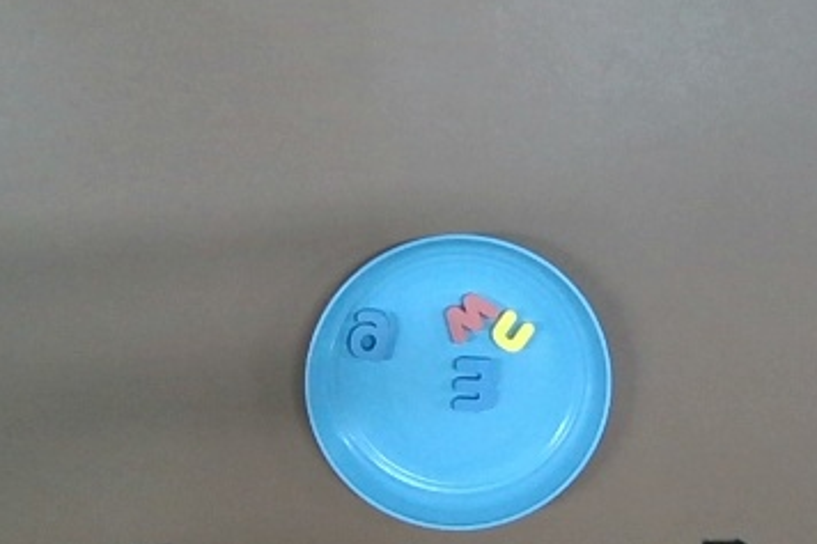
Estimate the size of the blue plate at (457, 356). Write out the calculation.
Real size ~ 19.6 cm
Edge pixels: (306, 382), (609, 382)
Apparent size = 609 - 306 = 303 px
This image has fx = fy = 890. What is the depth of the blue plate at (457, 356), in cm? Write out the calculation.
Depth = focal length * real size / apparent size = 890 * 19.6 / 303 = 57.6 cm
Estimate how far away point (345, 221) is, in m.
0.58
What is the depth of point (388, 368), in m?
0.59
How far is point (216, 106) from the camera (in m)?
0.57
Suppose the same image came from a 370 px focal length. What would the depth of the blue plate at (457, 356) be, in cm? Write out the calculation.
Depth = focal length * real size / apparent size = 370 * 19.6 / 303 = 23.9 cm
